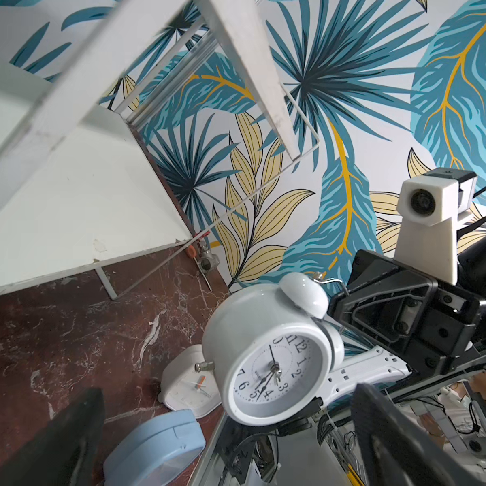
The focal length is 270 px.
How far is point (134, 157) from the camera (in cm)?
35.8
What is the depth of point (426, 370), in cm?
21.5
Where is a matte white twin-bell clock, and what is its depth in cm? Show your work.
Pixel: (275, 361)
Edge pixels: (249, 286), (294, 413)
Size in pixels = sqrt((294 - 249)^2 + (413 - 286)^2) = 135 px
True size: about 9.9 cm
Depth = focal length * true size / size in pixels = 270 * 9.9 / 135 = 19.8 cm
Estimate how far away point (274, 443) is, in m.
0.54
